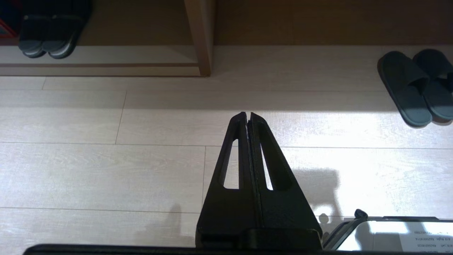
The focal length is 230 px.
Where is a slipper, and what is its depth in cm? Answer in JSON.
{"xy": [405, 79], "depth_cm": 72.3}
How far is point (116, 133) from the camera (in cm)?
74.1
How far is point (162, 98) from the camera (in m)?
0.78
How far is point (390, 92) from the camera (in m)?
0.76
